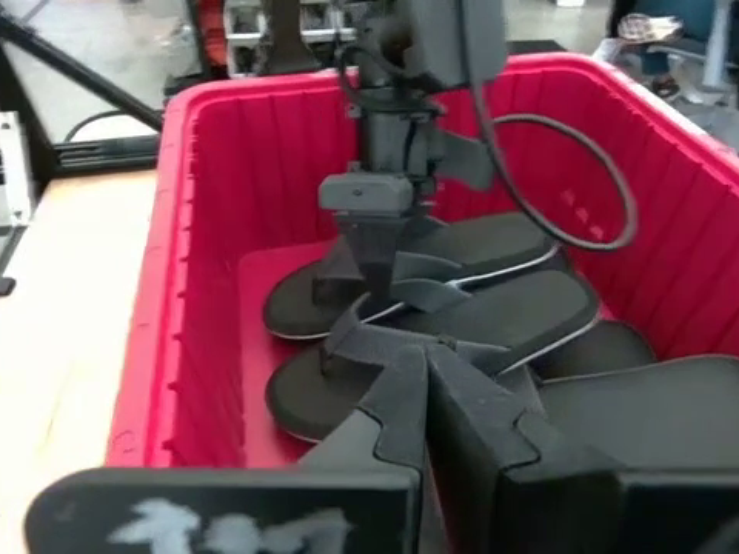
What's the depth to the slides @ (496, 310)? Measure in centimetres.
Around 41.8 centimetres.

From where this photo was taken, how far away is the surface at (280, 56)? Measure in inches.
Around 25.6 inches.

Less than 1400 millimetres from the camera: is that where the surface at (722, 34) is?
No.

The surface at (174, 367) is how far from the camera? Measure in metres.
Around 0.253 metres.

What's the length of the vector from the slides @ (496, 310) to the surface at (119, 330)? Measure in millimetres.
Around 390 millimetres.

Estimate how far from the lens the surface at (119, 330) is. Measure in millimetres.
Around 528 millimetres.

